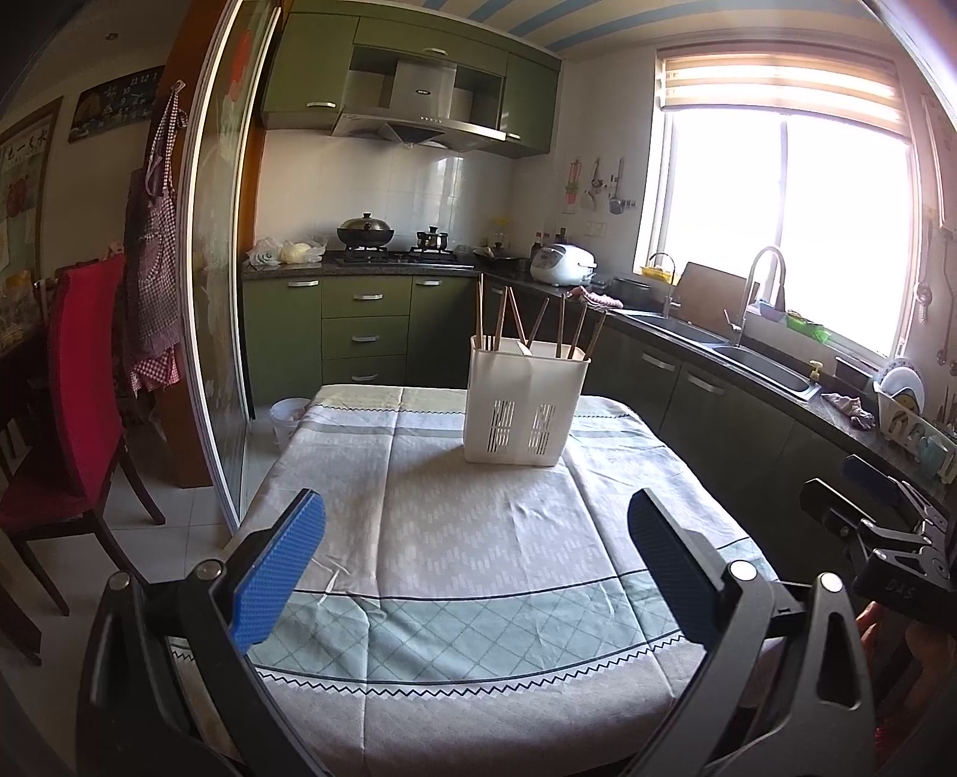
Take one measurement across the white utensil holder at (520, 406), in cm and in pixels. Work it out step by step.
Actual size ≈ 13.5 cm
Edge pixels: (467, 398), (575, 407)
Apparent size = √((575 - 467)² + (407 - 398)²) = 108 px
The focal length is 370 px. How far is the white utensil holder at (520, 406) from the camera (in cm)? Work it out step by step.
Distance from the camera = focal length × actual size / apparent size = 370 × 13.5 / 108 = 46.2 cm
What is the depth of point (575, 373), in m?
0.43
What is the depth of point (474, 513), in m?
0.39
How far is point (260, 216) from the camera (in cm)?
171.7
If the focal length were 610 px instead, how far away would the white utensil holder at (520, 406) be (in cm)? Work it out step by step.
Distance from the camera = focal length × actual size / apparent size = 610 × 13.5 / 108 = 76.2 cm
